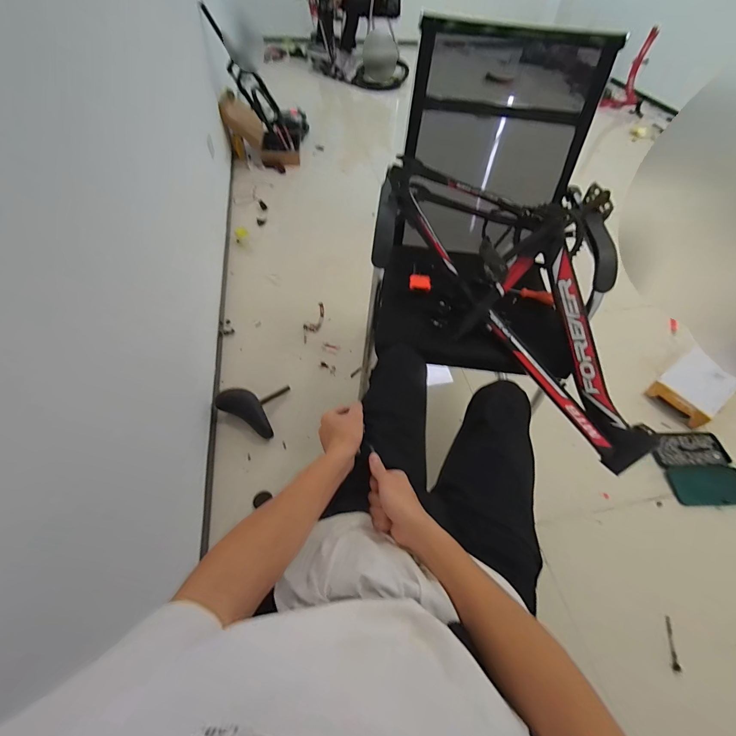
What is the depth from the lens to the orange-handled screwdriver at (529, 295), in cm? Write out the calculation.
Edge pixels: (509, 291), (553, 304)
Physical size across the line of sight ≈ 12.4 cm
Size in the image = √((553 - 509)² + (304 - 291)²) = 46 px
Focal length ≈ 340 px
Distance from the camera = focal length × physical size / size in the image = 340 × 12.4 / 46 = 91.7 cm
